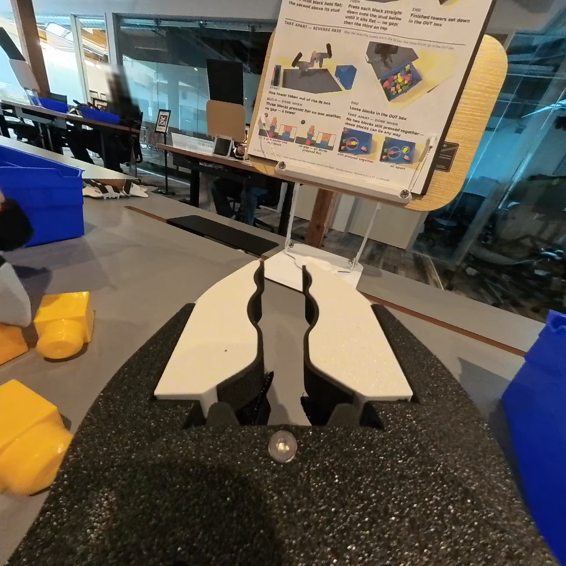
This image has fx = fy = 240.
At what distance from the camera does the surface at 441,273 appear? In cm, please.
approx. 284.9 centimeters
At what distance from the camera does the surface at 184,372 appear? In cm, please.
approx. 6.7 centimeters
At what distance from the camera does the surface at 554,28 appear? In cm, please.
approx. 232.3 centimeters
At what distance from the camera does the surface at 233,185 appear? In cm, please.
approx. 217.9 centimeters
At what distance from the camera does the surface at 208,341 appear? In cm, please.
approx. 7.7 centimeters
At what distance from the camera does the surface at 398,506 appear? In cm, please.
approx. 4.1 centimeters
